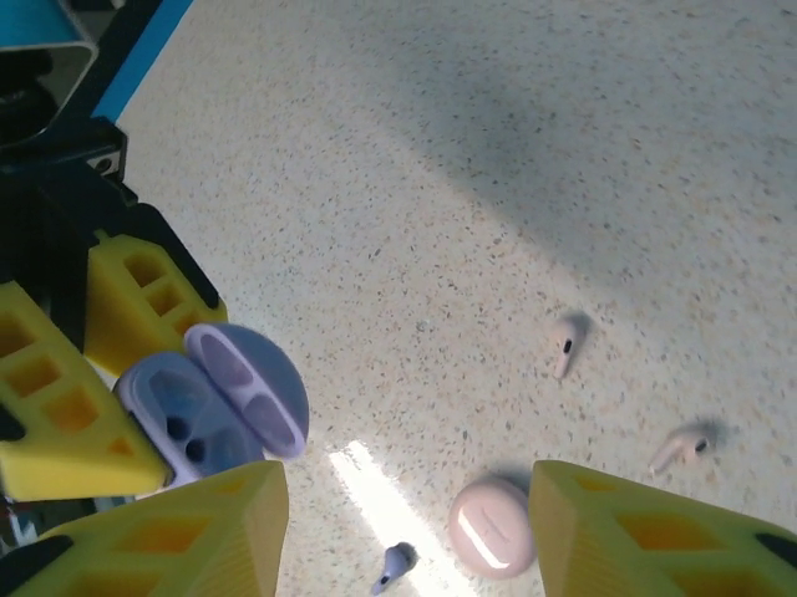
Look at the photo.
1. If you're looking at the lid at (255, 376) in the image and want to look at the small pale earbud at (688, 442) next, which way do you shift your gaze, left or right?
right
2. If this photo were mirrored left-to-right, would the lid appear on the left or right of the small pale earbud at (688, 442)?
right
3. Starting at the camera, which would the arm touch after the longer straight move, the lid or the small pale earbud at (688, 442)?
the small pale earbud
